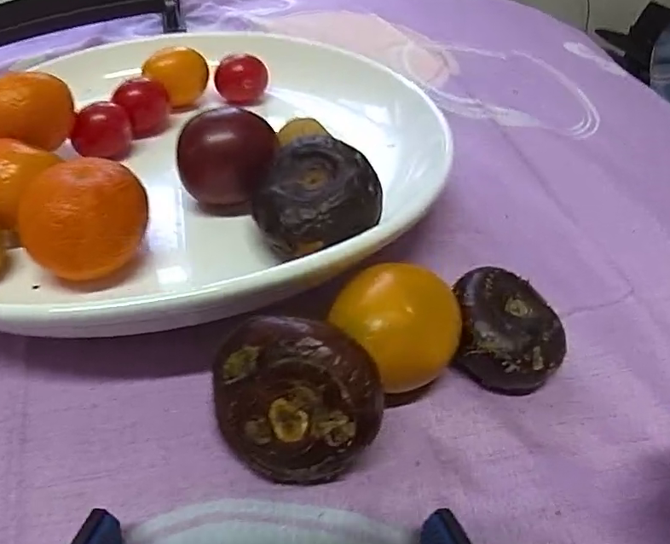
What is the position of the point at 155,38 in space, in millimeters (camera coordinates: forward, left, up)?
(300, 107, 155)

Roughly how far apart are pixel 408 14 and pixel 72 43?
0.956 ft

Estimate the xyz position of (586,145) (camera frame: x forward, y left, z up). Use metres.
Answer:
(0.296, -0.157, 0.085)

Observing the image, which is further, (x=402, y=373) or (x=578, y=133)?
(x=578, y=133)

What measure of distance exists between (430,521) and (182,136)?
153 mm

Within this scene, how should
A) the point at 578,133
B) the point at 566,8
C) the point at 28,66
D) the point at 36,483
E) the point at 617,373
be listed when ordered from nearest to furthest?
the point at 36,483
the point at 617,373
the point at 578,133
the point at 28,66
the point at 566,8

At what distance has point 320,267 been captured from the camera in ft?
0.45

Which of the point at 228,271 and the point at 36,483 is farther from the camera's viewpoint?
the point at 228,271

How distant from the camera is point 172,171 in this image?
223mm

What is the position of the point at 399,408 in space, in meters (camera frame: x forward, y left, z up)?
(0.148, -0.019, -0.039)

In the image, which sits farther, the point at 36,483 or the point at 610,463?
the point at 610,463

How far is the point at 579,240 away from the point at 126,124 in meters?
0.21

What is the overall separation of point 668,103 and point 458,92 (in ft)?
0.91

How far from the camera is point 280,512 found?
12.0 cm

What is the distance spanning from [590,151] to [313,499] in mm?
269

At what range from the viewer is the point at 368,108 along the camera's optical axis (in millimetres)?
265

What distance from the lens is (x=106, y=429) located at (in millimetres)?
132

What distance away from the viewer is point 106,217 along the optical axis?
150 millimetres

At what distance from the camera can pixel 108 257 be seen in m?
0.15

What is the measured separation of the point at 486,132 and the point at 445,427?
0.20 metres

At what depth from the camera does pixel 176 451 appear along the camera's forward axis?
12.9 cm

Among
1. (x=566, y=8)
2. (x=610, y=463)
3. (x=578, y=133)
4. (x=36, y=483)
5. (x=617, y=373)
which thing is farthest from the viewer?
(x=566, y=8)

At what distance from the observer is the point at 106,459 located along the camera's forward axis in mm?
125
